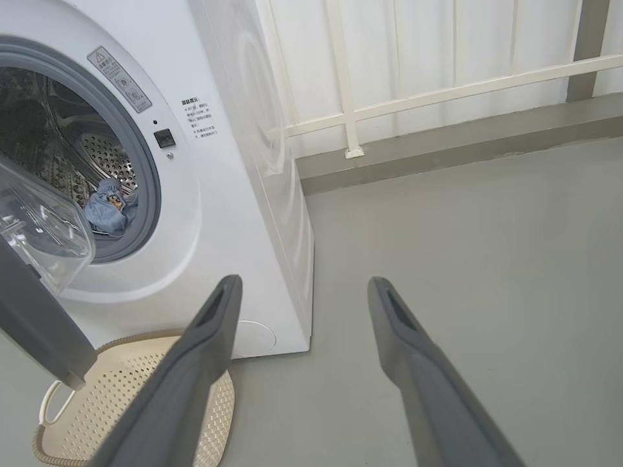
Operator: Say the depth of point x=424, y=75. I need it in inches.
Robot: ~41.7 in
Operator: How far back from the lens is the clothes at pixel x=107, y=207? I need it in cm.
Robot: ~50.2 cm
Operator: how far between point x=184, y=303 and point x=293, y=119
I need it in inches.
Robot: ~31.5 in
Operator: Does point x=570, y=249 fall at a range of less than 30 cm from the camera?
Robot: no
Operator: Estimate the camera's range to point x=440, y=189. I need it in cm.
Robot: ~98.4 cm
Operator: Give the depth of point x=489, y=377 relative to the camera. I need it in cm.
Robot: ~48.4 cm
